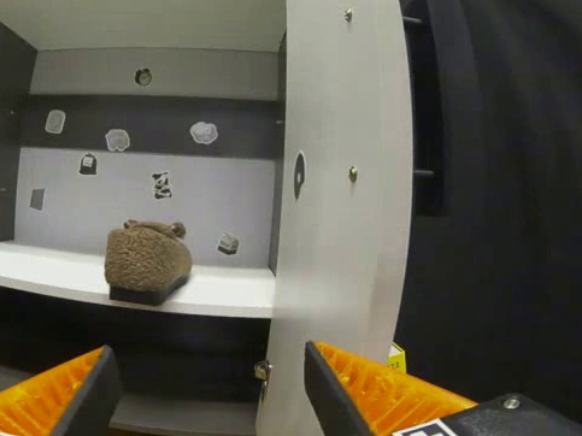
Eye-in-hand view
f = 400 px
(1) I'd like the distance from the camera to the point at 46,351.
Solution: 51.8 cm.
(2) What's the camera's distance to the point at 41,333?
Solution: 57.9 cm.
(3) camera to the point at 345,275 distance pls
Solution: 19.8 cm.
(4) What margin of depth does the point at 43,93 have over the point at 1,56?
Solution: 15.6 cm.
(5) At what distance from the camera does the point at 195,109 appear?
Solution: 68.7 cm.
